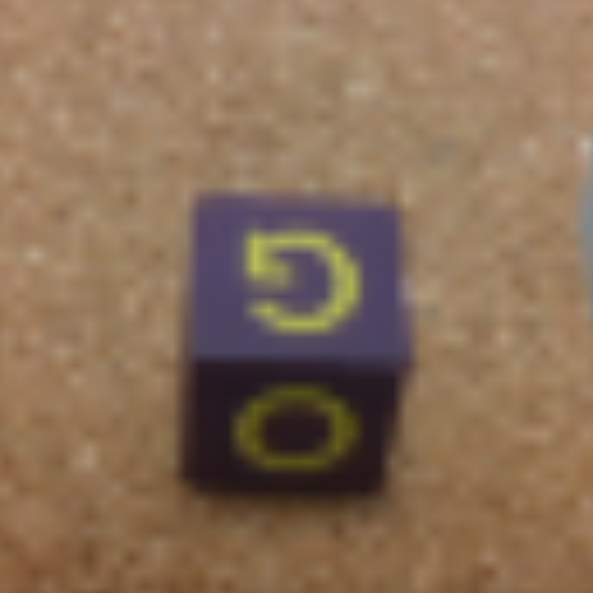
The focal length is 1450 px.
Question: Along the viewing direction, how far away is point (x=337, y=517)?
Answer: 244 millimetres.

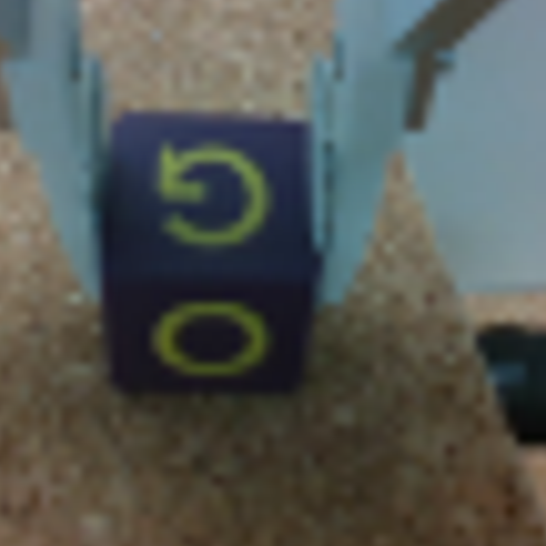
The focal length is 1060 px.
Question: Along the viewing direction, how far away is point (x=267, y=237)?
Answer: 188 millimetres.

